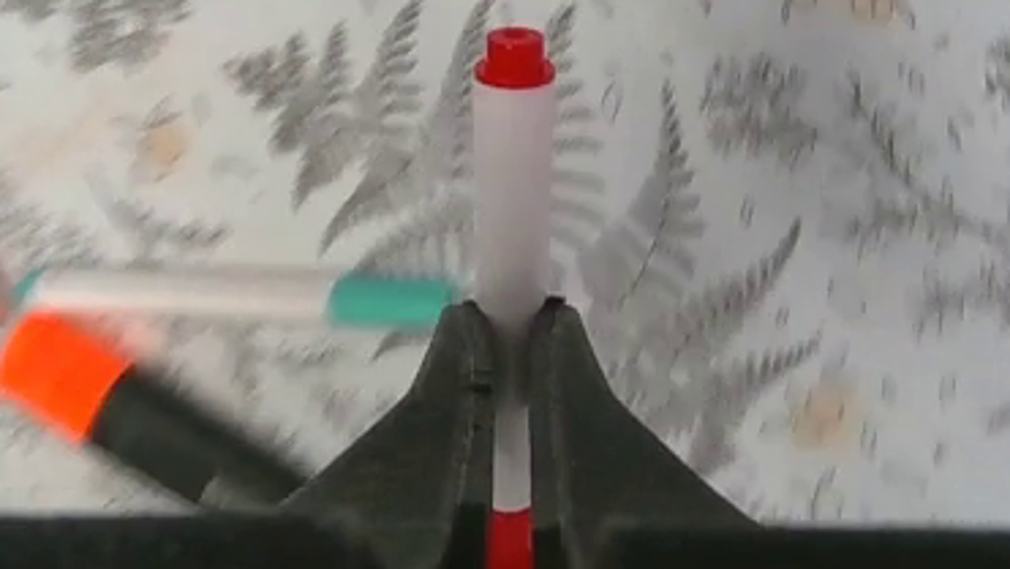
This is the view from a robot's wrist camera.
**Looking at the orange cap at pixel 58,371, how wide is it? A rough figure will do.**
Roughly 3 cm.

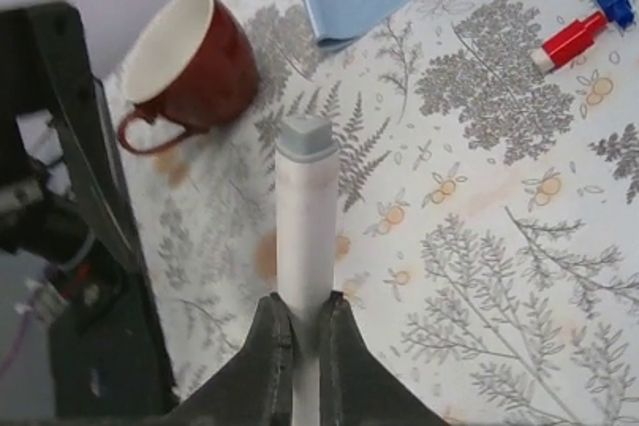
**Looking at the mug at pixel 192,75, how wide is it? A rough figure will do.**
Roughly 11 cm.

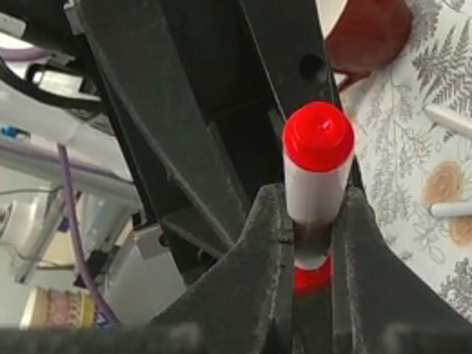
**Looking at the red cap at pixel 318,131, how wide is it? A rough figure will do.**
Roughly 1 cm.

